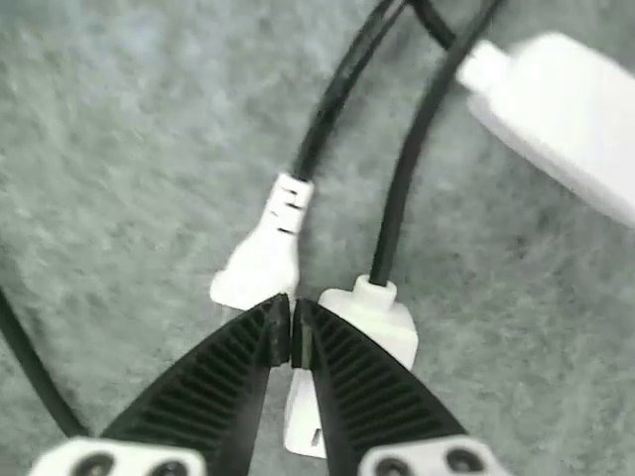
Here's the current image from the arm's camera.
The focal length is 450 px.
Nearer to camera: the big blurry white block at (566, 110), or point (382, 287)?
The big blurry white block at (566, 110).

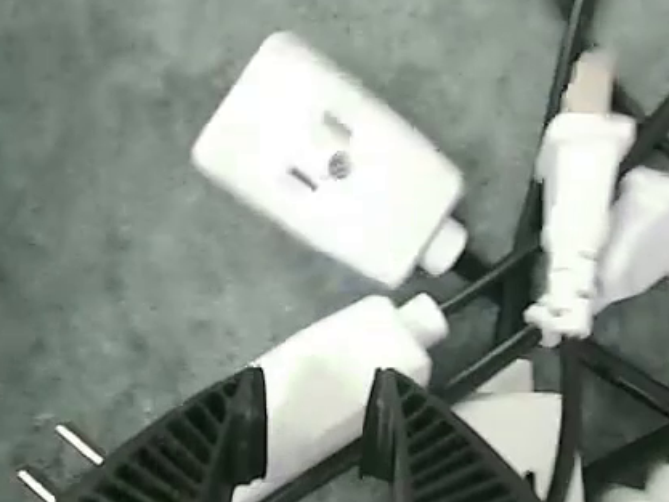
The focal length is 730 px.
Nearer to camera: point (557, 56), or the long socket at (336, 350)?
The long socket at (336, 350).

